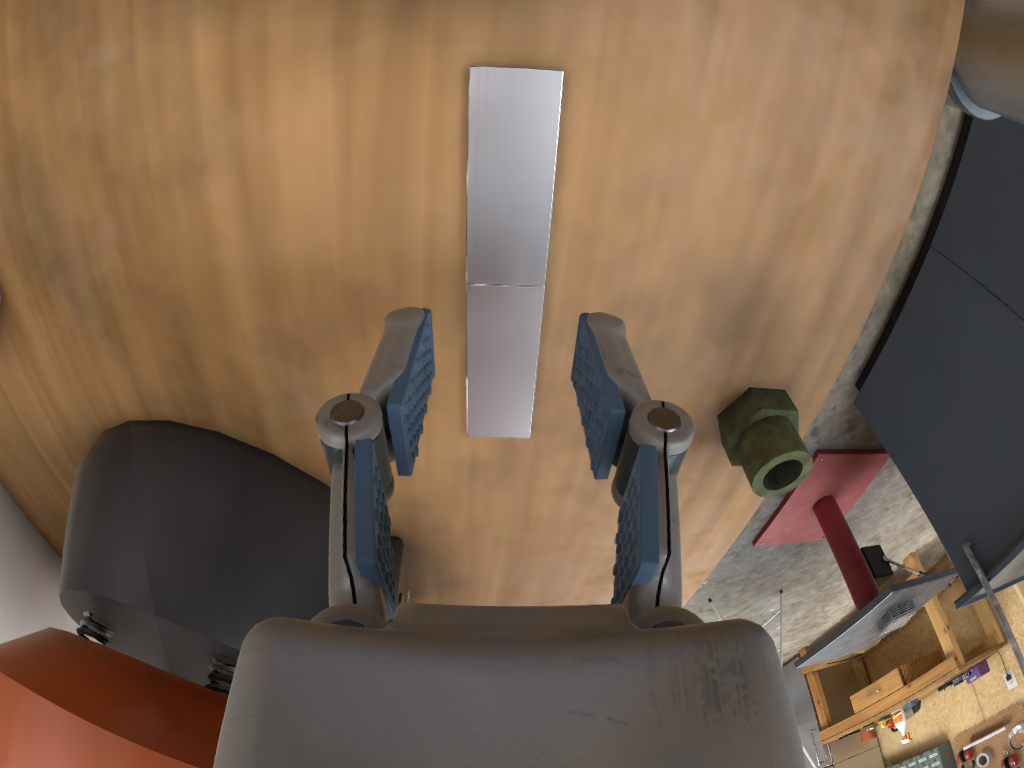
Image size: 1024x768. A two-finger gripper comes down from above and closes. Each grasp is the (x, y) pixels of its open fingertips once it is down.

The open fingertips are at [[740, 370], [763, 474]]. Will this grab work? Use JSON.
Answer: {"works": true}

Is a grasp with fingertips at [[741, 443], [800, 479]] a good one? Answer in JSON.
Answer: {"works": false, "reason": "finger_hits_object"}

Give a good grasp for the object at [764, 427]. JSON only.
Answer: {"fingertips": [[704, 458], [811, 395]]}

